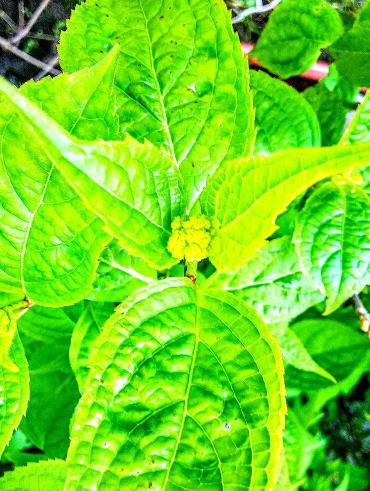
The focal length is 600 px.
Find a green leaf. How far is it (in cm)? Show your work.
Pixel: (48, 384)
Edges: (43, 307), (53, 456)
Apparent size = sqrt((53 - 43)**2 + (456 - 307)**2) = 149 px
Physical size ~ 8.6 cm
Distance from the camera = focal length * physical size / apparent size = 600 * 8.6 / 149 = 34.6 cm
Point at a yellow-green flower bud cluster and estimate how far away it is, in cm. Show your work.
Pixel: (193, 237)
Edges: (167, 248), (219, 226)
Apparent size = sqrt((219 - 167)**2 + (248 - 226)**2) = 56 px
Physical size ~ 2.3 cm
Distance from the camera = focal length * physical size / apparent size = 600 * 2.3 / 56 = 24.6 cm
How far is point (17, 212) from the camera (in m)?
0.243
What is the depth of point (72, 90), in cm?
23.2
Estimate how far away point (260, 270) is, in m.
0.314
